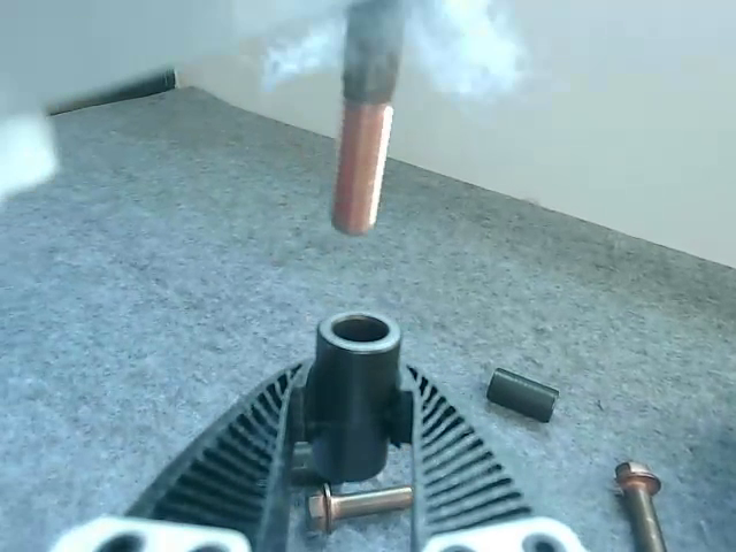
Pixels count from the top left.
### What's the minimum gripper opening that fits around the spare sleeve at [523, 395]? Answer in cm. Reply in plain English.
A grasp on the spare sleeve at [523, 395] requires a jaw opening of about 1.9 cm.

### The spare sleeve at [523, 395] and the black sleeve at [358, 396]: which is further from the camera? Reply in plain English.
Checking the spare sleeve at [523, 395] against the black sleeve at [358, 396], the farther from the camera turns out to be the spare sleeve.

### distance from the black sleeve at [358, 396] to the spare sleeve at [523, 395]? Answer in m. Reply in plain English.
The 3D distance between the black sleeve at [358, 396] and the spare sleeve at [523, 395] comes to 0.177 m.

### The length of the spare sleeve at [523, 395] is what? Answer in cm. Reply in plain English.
Tip to tip, the spare sleeve at [523, 395] measures about 3.4 cm.

